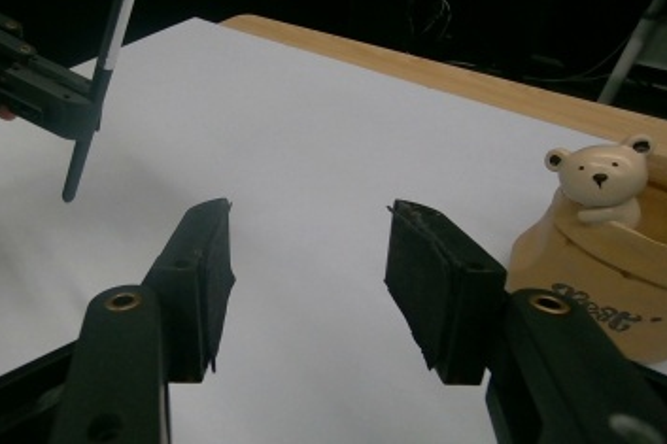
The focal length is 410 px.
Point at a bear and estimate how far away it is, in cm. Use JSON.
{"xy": [601, 172], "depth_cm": 15.9}
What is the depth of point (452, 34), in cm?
178.0
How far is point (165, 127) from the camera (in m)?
0.407
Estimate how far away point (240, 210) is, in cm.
31.0
